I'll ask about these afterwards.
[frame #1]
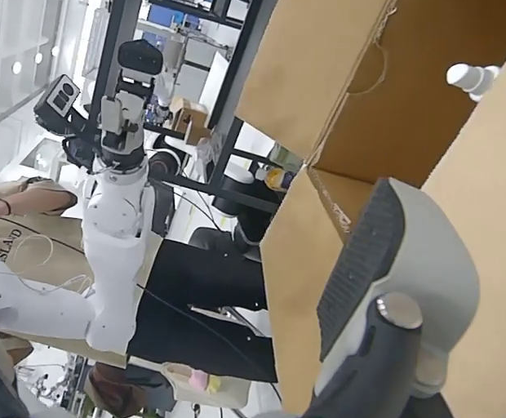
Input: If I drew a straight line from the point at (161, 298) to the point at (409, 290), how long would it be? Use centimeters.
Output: 97.7
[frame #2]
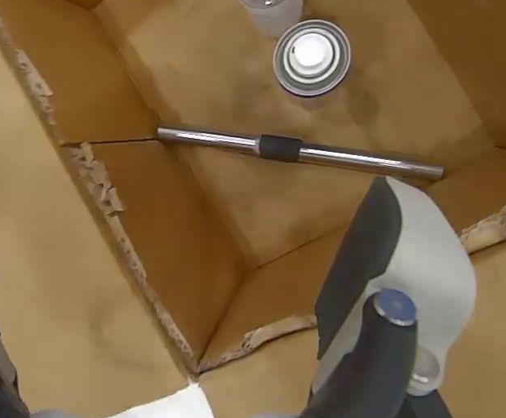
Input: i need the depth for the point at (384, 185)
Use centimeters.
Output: 10.2
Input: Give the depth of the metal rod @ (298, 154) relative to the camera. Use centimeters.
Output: 32.3
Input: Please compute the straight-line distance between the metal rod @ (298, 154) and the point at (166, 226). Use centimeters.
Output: 12.2
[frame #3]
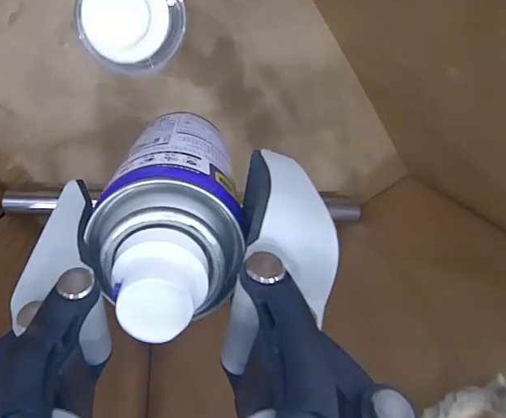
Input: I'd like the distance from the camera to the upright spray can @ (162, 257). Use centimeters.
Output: 8.6
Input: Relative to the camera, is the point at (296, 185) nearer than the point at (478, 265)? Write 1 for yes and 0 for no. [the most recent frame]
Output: 1
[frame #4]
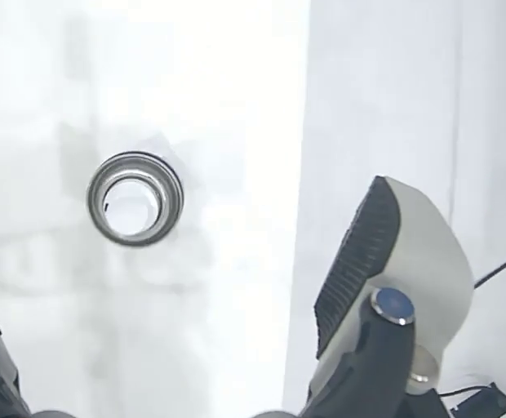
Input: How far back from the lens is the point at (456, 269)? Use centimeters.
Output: 8.9
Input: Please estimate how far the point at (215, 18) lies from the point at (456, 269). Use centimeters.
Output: 21.1
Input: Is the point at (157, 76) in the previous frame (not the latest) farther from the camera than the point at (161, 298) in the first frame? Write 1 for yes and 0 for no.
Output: 0
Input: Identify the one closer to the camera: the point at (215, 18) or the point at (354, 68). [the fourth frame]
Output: point at (215, 18)
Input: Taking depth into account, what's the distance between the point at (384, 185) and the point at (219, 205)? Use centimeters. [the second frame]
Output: 26.3
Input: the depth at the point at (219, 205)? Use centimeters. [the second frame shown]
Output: 35.8
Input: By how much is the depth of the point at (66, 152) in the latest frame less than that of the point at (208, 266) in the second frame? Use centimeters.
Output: 5.0
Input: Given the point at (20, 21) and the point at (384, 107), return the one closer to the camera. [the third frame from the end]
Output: point at (20, 21)
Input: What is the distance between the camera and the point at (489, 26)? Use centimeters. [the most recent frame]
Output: 88.9
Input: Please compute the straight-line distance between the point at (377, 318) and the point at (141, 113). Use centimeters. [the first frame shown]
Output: 42.9
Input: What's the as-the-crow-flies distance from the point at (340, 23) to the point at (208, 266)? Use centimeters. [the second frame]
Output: 21.4
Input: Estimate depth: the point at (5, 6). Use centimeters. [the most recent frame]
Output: 21.5
